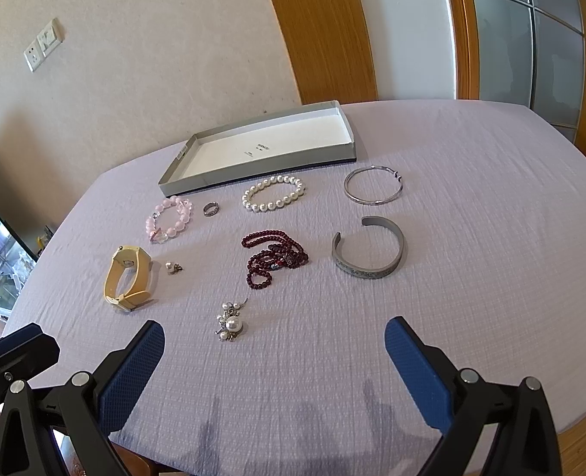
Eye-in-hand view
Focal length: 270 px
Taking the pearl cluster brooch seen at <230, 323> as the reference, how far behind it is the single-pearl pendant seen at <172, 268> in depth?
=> ~6.6 cm
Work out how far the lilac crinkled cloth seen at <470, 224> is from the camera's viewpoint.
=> ~22.9 cm
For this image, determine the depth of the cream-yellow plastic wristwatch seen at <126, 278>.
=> ~28.5 cm
